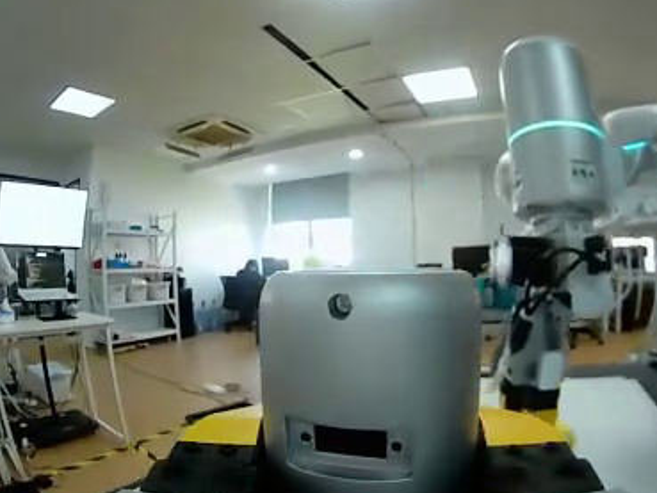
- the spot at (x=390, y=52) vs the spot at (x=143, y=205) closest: The spot at (x=390, y=52)
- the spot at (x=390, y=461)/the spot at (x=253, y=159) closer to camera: The spot at (x=390, y=461)
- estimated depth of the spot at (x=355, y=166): 531 cm
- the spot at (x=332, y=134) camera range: 438 cm
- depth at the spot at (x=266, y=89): 330 cm
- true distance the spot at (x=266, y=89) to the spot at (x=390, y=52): 124 cm
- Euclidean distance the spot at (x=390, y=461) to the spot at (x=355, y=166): 539 cm
